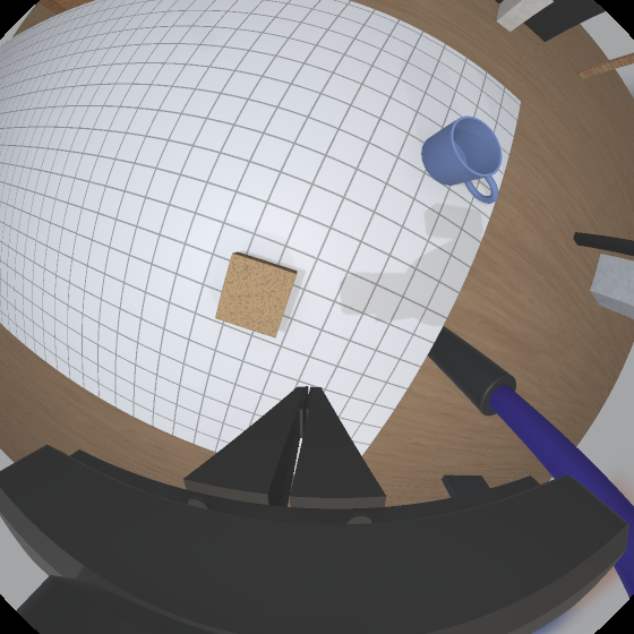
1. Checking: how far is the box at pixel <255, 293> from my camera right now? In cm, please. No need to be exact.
approximately 29 centimeters
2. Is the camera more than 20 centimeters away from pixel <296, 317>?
yes
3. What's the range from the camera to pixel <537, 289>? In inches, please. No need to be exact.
approximately 51 inches
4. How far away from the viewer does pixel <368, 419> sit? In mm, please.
approximately 393 millimeters
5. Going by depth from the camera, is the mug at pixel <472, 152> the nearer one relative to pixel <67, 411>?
yes
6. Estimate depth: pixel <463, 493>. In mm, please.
approximately 1552 millimeters
